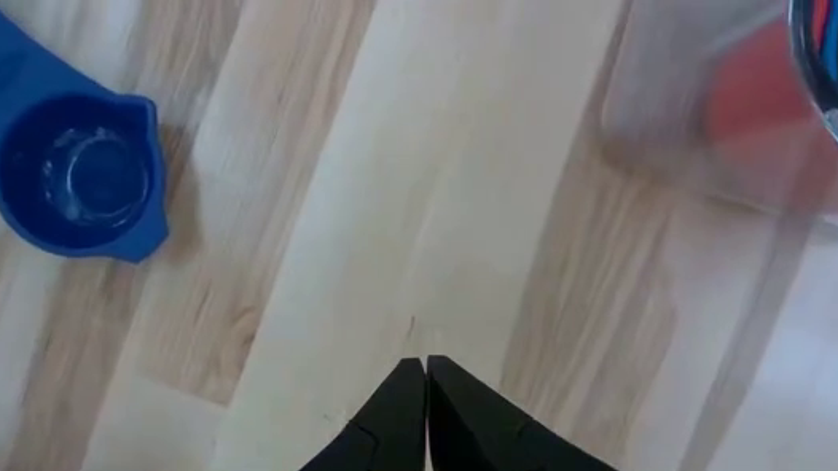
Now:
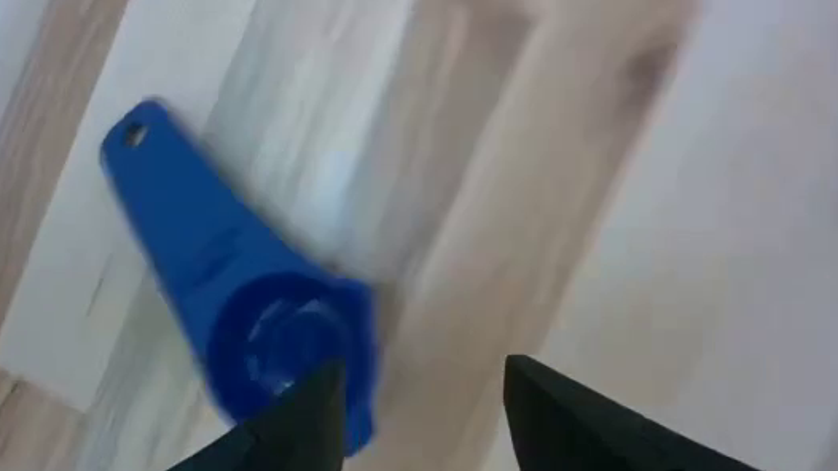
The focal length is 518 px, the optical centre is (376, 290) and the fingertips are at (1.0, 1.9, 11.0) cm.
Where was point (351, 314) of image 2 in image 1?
[139, 129]
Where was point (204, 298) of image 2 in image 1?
out of view
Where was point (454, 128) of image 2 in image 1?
out of view
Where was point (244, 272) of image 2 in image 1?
[25, 97]
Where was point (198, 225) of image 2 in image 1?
out of view
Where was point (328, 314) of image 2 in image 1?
[120, 139]
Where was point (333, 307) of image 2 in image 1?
[123, 131]
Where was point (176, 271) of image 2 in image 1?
out of view
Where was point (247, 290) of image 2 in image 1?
[31, 116]
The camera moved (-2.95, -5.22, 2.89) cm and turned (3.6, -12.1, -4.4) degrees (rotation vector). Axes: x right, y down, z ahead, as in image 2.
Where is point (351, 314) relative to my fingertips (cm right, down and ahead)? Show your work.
In image 1: (139, 129)
Lens distortion: small
With the camera's turn undone = (139, 129) rotated by (-3.6, 12.1, 4.4) degrees = (275, 161)
Parallax in y = 161 - 314 = -153 px
Pixels from centre = 161 - 290 = -129 px
Depth = (focal length × move down - pixels from centre × move ahead) / parallax = (518 × (-5.22) - (-129) × 2.89) / (-153) = (-2703.96 - (-372.81)) / (-153) = -2331.15 / (-153) = 15.2 cm
Right of the camera = (x - centre x) × depth / focal length = (351 - 376) × 15.2 / 518 = -0.7 cm
Down from the camera = (y - centre y) × depth / focal length = (314 - 290) × 15.2 / 518 = 0.7 cm
From the fingertips = (right, down, depth) - fingertips = (-0.7, 0.7, 15.2) - (1.0, 1.9, 11.0) = (-1.7, -1.2, 4.2) cm
Between the fingers? no
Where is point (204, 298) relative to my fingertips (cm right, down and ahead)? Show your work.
In image 1: out of view, so can't triangulate
Estimated depth ≈ 15.5 cm
Right of the camera = (x - centre x) × depth / focal length = (204 - 376) × 15.5 / 518 = -5.1 cm
Down from the camera = (y - centre y) × depth / focal length = (298 - 290) × 15.5 / 518 = 0.2 cm
From the fingertips = (right, down, depth) - fingertips = (-5.1, 0.2, 15.5) - (1.0, 1.9, 11.0) = (-6.1, -1.7, 4.5) cm
Between the fingers? no
